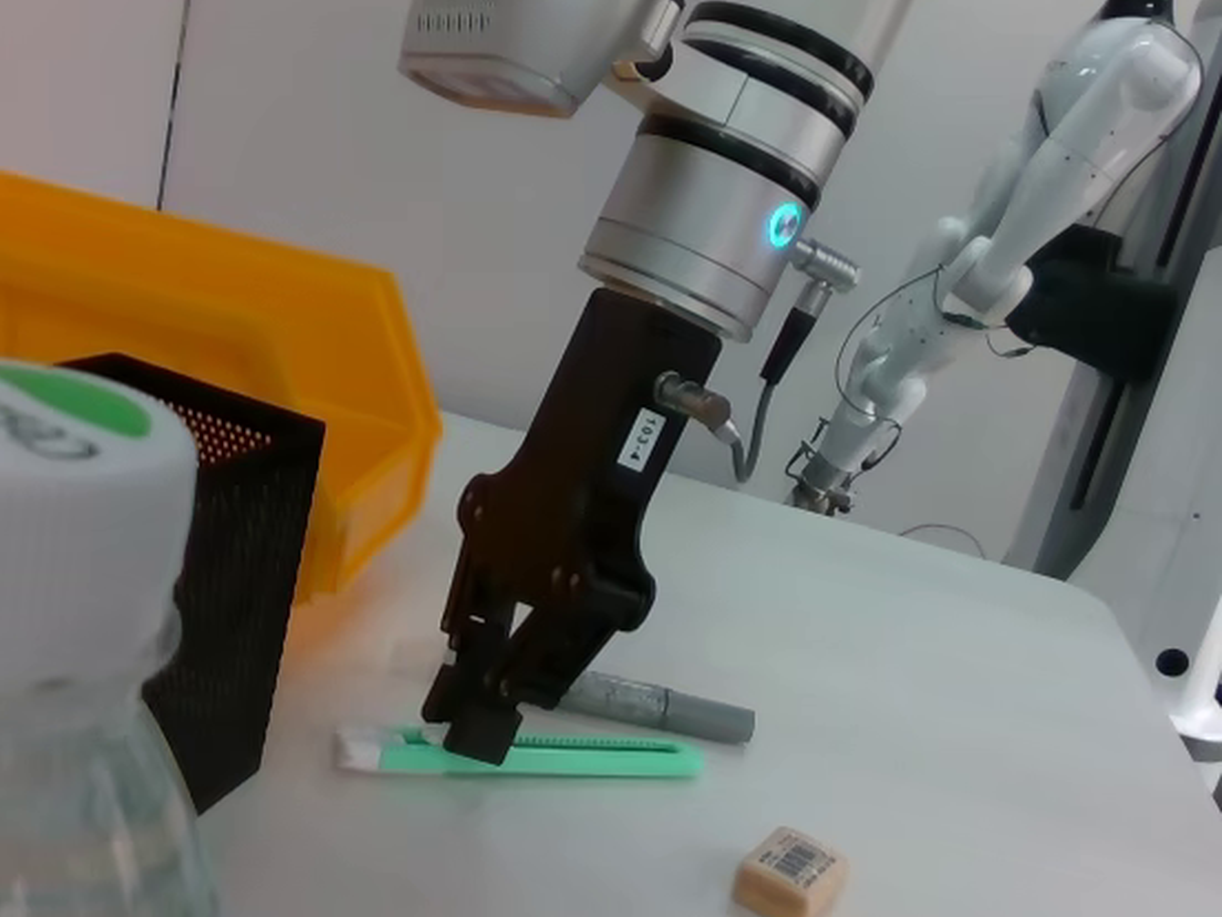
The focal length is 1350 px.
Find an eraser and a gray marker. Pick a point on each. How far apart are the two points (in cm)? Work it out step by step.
Eraser: pixel (791, 880), depth: about 37.8 cm
Gray marker: pixel (649, 705), depth: about 47.4 cm
Gap across the image: about 4.2 cm
Depth gap = 47.4 - 37.8 = 9.6 cm
Distance = sqrt(gap across the image^2 + depth gap^2) = sqrt(4.2^2 + 9.6^2) = 10.5 cm
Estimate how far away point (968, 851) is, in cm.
44.2
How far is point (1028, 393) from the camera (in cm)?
210.7
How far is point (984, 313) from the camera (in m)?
1.765
